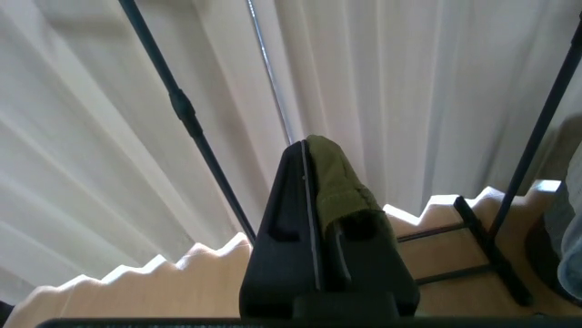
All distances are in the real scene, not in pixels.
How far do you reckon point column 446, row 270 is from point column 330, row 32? ~890mm
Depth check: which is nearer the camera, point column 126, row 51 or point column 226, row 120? point column 126, row 51
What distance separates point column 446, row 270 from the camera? ~1031mm
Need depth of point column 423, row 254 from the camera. ~1086mm
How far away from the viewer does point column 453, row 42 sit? ~696mm
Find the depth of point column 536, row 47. ~729mm
